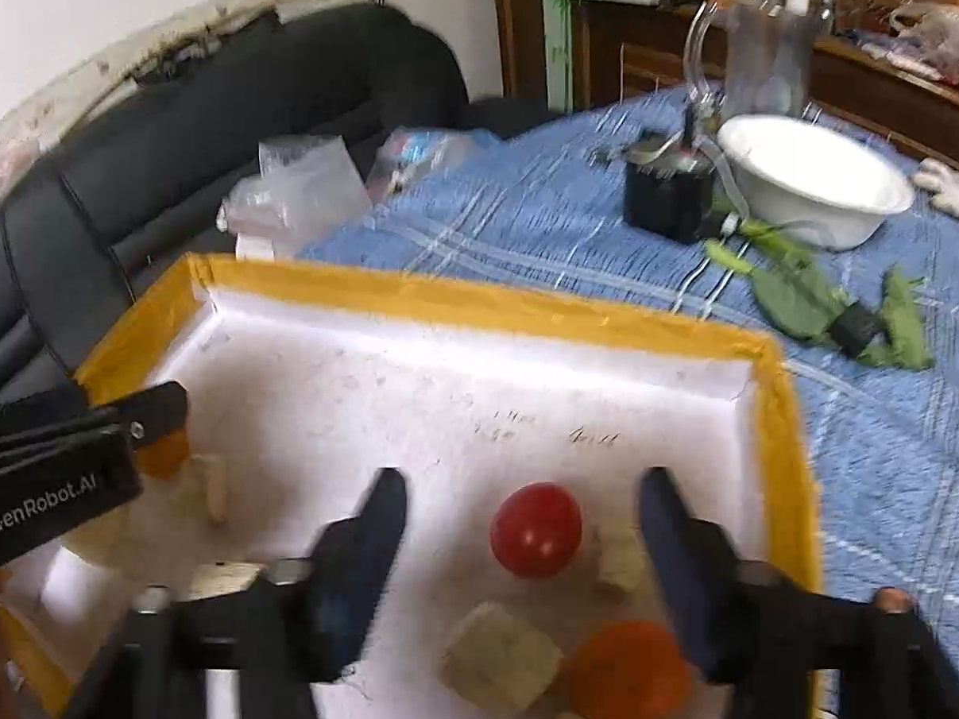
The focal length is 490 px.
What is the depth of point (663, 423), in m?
0.20
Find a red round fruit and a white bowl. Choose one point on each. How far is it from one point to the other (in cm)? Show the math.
Red round fruit: at (536, 528), depth ≈ 14.6 cm
White bowl: at (824, 177), depth ≈ 31.4 cm
Difference in the image plane ≈ 30.5 cm
Depth difference = 31.4 - 14.6 = 16.8 cm
Straight-line distance = √(difference in the image plane² + depth difference²) = √(30.5² + 16.8²) = 34.8 cm
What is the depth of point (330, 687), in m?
0.13
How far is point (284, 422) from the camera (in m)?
0.21
